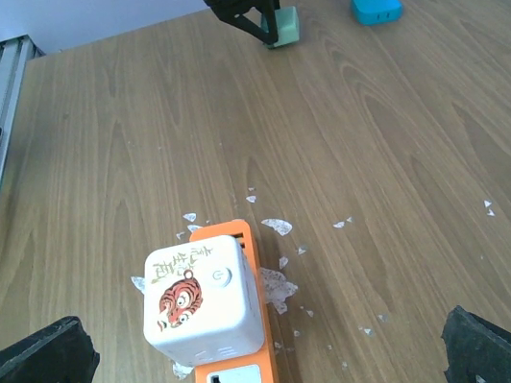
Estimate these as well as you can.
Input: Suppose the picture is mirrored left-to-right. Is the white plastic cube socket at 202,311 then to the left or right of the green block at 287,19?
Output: Right.
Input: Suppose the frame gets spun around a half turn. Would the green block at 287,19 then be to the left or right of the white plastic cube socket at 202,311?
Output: Left.
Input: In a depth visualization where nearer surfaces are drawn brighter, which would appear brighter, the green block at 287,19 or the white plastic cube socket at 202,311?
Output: The white plastic cube socket.
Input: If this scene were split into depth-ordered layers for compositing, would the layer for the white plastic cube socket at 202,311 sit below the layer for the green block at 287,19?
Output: No.
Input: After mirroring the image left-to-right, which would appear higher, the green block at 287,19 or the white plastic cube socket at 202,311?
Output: The green block.
